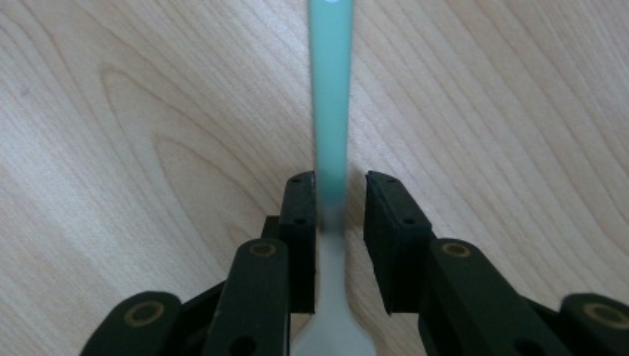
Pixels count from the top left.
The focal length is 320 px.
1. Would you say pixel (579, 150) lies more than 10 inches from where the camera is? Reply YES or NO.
NO
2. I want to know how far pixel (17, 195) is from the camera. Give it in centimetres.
about 10.9 centimetres
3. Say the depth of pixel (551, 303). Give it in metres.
about 0.125 metres
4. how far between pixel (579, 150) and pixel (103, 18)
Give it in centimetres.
about 17.3 centimetres
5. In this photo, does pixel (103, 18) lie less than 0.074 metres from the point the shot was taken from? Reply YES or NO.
NO
